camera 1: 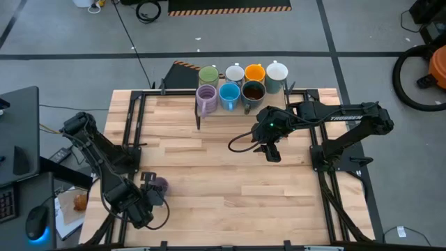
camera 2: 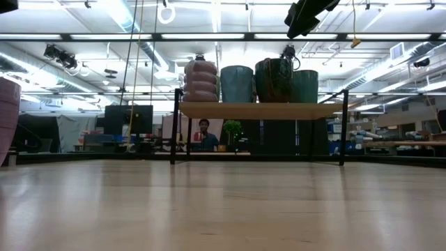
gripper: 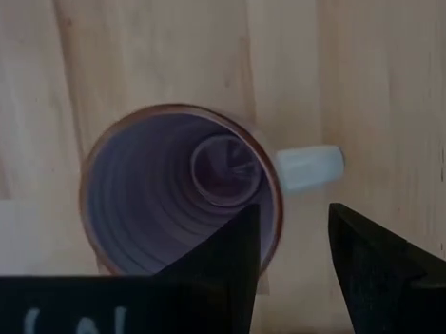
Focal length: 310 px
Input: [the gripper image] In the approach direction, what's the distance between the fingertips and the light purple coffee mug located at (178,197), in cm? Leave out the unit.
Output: 8.1
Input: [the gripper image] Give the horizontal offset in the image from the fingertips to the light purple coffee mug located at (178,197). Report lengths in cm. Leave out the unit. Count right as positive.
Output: -6.9
